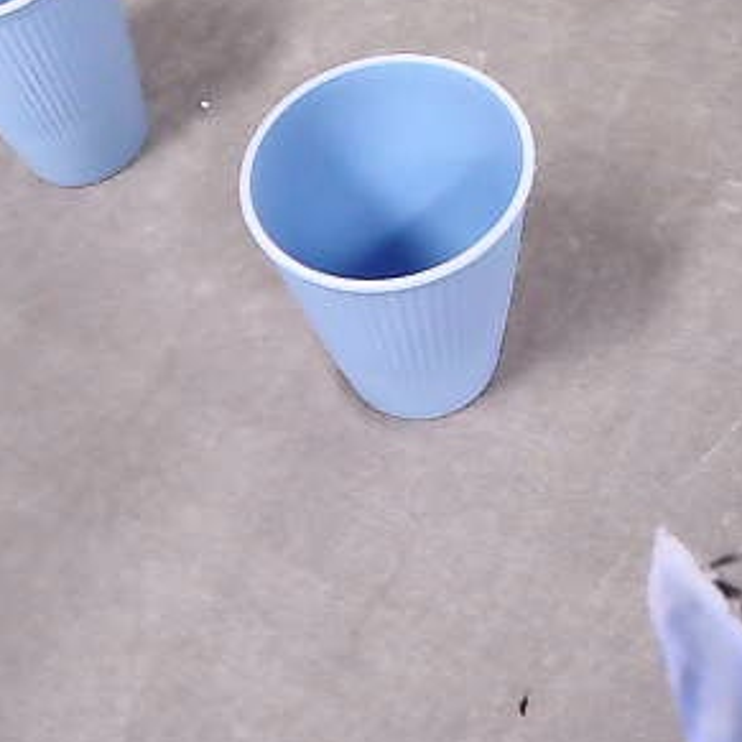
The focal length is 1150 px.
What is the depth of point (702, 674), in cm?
10.0
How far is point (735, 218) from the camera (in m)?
0.413
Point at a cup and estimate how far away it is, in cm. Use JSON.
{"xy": [391, 177], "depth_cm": 38.1}
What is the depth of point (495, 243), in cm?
30.4
